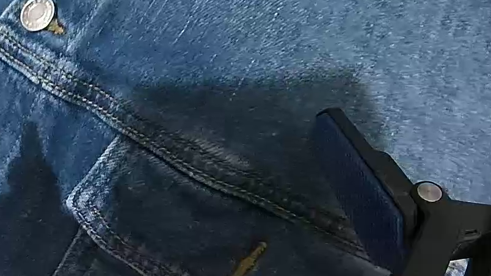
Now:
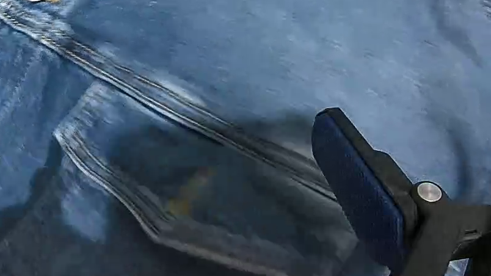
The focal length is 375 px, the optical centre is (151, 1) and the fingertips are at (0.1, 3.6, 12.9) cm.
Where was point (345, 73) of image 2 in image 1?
[414, 113]
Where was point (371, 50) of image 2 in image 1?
[445, 84]
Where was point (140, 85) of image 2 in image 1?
[167, 141]
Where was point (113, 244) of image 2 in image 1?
out of view
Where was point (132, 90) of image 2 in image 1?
[157, 147]
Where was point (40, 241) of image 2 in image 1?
out of view
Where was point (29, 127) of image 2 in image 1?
[34, 188]
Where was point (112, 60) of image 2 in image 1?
[131, 108]
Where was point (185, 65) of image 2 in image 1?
[224, 113]
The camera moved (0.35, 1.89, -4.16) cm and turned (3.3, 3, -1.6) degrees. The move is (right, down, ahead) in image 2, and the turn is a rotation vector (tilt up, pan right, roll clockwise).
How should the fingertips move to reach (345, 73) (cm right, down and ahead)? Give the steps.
Match in image 1: (414, 113)
Lens distortion: too large to triangulate
Estimated depth ≈ 14.5 cm
Right of the camera ≈ 8.4 cm
Down from the camera ≈ 3.1 cm
Offset = (right, down, depth) - fingertips = (8.4, 3.1, 14.5) - (0.1, 3.6, 12.9) = (8.3, -0.5, 1.6) cm
Between the fingers? no
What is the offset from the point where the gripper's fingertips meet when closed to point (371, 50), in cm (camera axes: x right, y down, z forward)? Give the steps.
Match in image 1: (445, 84)
Lens distortion: too large to triangulate
Estimated depth ≈ 14.7 cm
Right of the camera ≈ 9.9 cm
Down from the camera ≈ 2.2 cm
Offset = (right, down, depth) - fingertips = (9.9, 2.2, 14.7) - (0.1, 3.6, 12.9) = (9.8, -1.4, 1.8) cm
Between the fingers? no
